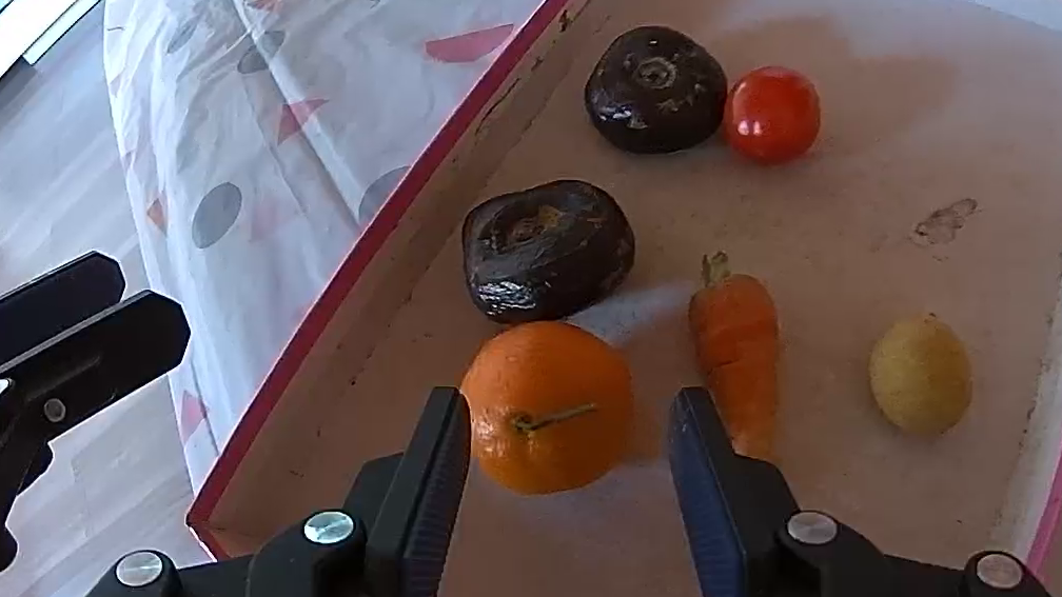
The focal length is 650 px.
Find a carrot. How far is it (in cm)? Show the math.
Pixel: (736, 339)
Endpoints: (698, 365), (780, 348)
Span in pixels = √((780 − 698)² + (365 − 348)²) = 84 px
Physical span ≈ 2.1 cm
Distance = focal length × physical span / span in pixels = 650 × 2.1 / 84 = 16.2 cm
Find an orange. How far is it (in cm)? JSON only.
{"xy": [551, 408], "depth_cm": 13.4}
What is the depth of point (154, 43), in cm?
36.6
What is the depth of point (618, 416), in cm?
14.0
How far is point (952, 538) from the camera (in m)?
0.125
